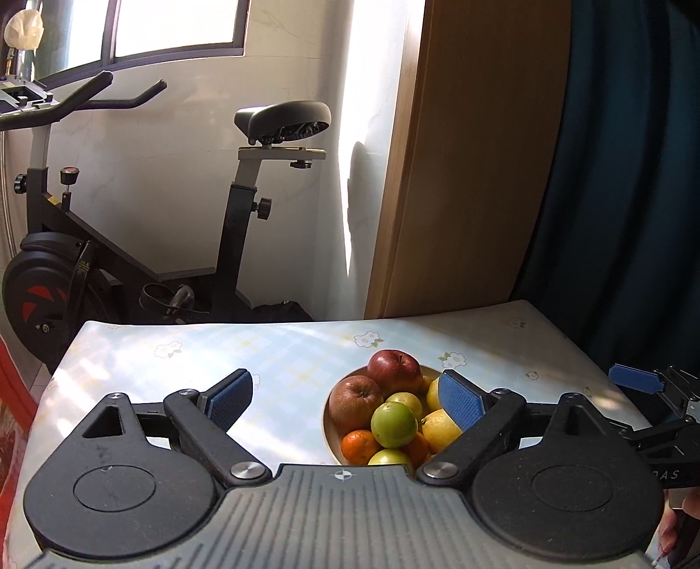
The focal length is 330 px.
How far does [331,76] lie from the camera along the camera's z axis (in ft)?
2.72

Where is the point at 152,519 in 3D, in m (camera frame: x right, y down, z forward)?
(-0.035, 0.040, 0.041)

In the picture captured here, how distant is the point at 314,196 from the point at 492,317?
2.338 ft

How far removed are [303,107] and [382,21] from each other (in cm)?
24.4

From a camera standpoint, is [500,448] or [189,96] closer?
[500,448]

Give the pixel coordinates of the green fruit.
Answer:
(394, 423)

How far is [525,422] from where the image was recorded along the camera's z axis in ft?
0.29

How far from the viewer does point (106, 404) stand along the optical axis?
0.256 feet

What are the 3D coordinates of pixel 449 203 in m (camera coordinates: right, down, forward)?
(0.170, -0.153, 0.503)

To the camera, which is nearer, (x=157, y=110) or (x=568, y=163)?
(x=568, y=163)

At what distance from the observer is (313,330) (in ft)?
1.72

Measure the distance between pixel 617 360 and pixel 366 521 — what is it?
2.284ft

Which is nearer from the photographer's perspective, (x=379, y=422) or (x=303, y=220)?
(x=379, y=422)

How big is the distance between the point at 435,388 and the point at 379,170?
390 millimetres

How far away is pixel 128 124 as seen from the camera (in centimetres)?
73.4

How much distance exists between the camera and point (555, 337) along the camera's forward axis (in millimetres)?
563

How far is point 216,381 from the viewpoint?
15.98 inches

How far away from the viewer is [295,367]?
0.45 meters
